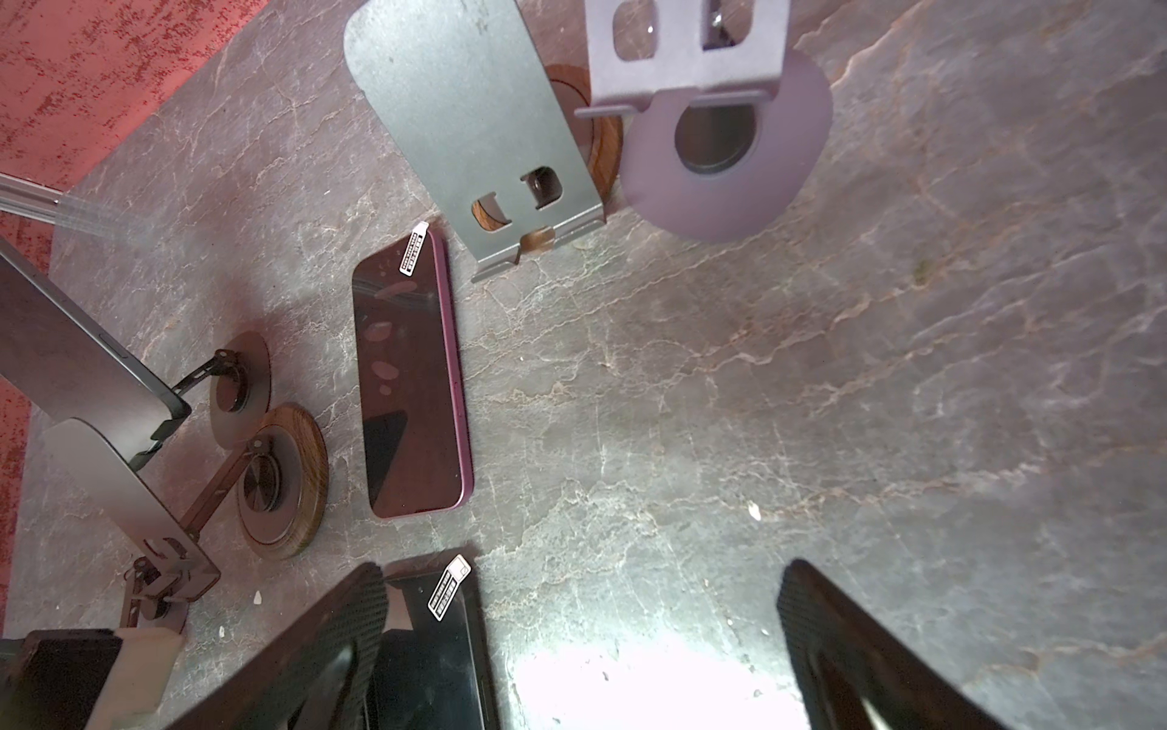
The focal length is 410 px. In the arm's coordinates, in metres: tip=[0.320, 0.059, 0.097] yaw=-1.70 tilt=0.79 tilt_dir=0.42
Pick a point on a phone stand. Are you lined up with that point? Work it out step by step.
Phone stand: pixel (240, 385)
Where the gripper would land if it went straight down: (667, 520)
Gap right in the picture ≈ -0.315 m
Gap up in the picture ≈ 0.068 m
Picture right, in the arm's axes = (cos(yaw), sin(yaw)) = (cos(-1.70), sin(-1.70)) = (-0.129, -0.992)
Picture up, in the arm's axes = (-sin(yaw), cos(yaw)) = (0.992, -0.129)
Move = gap right × picture right + gap up × picture up = -0.315 × (-0.129, -0.992) + 0.068 × (0.992, -0.129) = (0.108, 0.304) m
New position = tip + move = (0.320, 0.059) + (0.108, 0.304) = (0.428, 0.363) m
Length of the move = √(0.108² + 0.304²) = 0.323 m
Lined up (within 0.02 m)? 0.323 ≥ 0.02, so no
